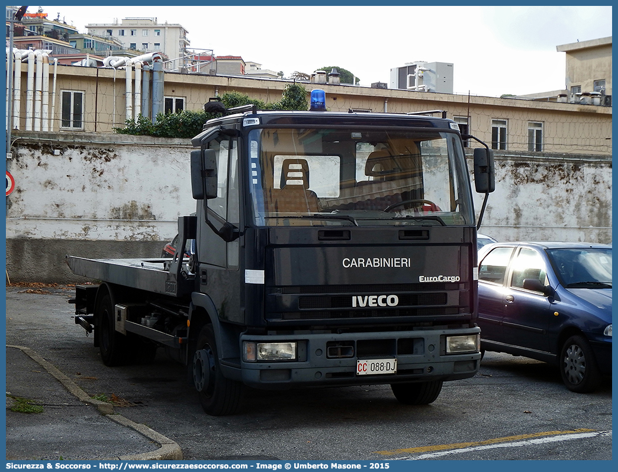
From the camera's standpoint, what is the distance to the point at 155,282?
826cm

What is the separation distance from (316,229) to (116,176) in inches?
559

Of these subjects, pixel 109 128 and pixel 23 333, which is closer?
pixel 23 333

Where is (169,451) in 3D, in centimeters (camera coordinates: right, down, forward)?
(-96, 148, 558)

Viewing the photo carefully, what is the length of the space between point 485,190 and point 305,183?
1659 mm

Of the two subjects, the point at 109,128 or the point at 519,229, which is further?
the point at 109,128

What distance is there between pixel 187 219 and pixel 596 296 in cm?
439

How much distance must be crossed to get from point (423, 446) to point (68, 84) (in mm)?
25007

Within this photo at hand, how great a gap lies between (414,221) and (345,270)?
758 millimetres

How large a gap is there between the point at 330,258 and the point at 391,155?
1.19m

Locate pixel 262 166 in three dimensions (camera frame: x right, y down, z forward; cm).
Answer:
(-38, -57, 660)

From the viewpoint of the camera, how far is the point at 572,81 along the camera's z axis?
47.9 meters

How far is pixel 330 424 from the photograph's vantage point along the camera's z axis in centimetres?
695

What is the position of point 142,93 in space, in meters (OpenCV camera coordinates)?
(-5.69, -4.88, 27.64)

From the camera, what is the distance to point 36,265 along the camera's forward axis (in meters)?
19.2

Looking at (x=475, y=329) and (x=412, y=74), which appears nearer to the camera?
(x=475, y=329)

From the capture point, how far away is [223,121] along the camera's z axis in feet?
23.8

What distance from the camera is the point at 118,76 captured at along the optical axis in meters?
27.9

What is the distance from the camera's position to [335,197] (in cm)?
685

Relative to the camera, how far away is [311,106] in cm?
793

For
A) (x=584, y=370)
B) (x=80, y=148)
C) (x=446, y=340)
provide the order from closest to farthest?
(x=446, y=340), (x=584, y=370), (x=80, y=148)

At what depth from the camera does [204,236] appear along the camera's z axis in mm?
7449

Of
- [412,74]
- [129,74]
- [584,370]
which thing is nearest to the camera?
[584,370]
